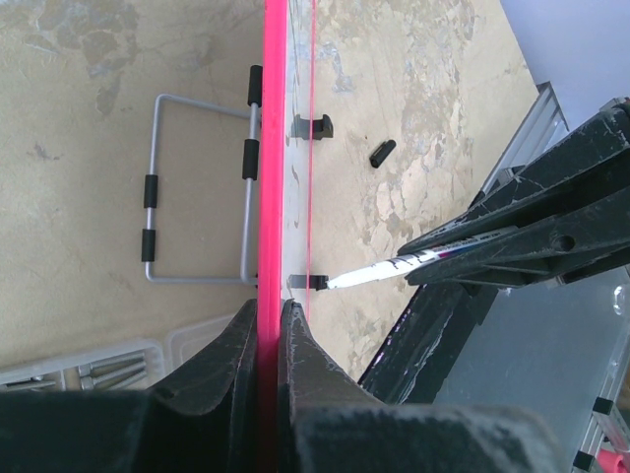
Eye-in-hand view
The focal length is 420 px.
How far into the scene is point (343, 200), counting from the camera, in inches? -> 18.1 inches
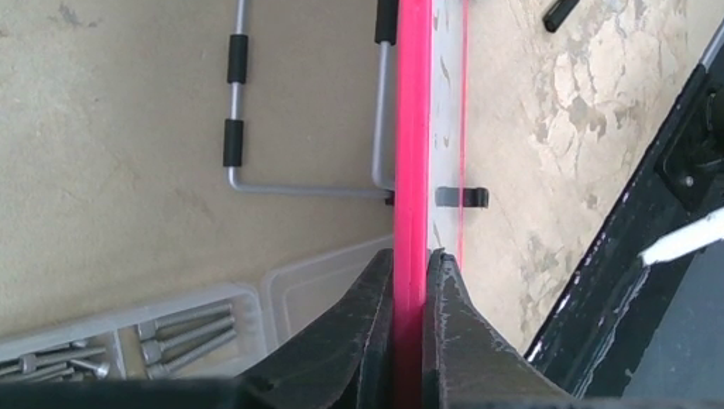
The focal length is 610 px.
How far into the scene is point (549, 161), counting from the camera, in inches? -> 18.3 inches
